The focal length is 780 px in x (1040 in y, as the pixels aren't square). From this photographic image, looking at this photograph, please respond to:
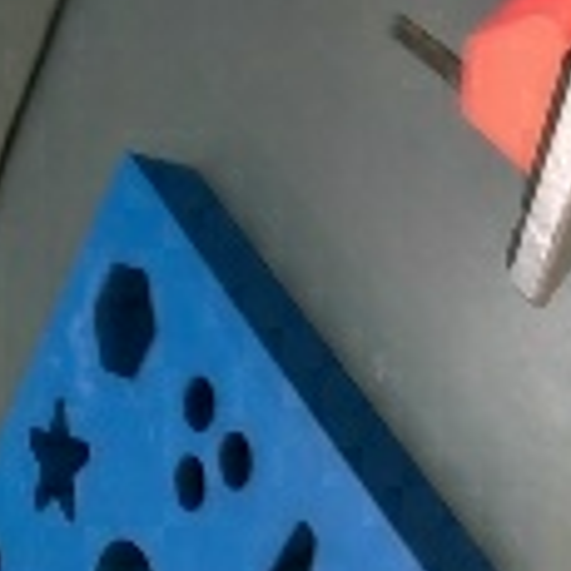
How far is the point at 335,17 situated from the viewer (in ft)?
1.214

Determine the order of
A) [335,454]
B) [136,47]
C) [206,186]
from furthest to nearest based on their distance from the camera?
[136,47], [206,186], [335,454]

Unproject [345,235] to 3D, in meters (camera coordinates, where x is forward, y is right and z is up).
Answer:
(0.365, 0.028, 0.018)

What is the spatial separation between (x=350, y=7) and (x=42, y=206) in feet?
0.746

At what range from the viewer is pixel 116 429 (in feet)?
1.229

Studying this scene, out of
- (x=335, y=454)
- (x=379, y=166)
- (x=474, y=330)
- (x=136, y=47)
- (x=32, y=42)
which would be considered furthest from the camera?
(x=32, y=42)

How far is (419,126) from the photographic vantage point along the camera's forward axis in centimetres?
34.4

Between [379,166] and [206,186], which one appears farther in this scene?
[206,186]

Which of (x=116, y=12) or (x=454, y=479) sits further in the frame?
(x=116, y=12)

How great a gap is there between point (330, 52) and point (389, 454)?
145 millimetres

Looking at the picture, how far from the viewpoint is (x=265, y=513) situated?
1.069 ft

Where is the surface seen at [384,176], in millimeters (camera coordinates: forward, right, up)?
(354, 45, 38)

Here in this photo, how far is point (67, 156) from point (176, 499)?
19.8cm

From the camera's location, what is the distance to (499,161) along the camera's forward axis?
0.323m

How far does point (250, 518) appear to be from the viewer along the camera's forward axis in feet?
1.082

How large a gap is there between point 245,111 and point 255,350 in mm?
111

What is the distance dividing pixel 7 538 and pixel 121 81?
0.198 meters

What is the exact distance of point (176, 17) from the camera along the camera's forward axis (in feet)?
1.405

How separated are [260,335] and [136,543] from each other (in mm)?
119

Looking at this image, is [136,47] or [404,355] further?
[136,47]

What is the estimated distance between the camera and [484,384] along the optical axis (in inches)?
12.81

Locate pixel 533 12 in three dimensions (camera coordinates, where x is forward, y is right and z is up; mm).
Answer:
(216, 71, 58)

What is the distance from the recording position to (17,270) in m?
0.499
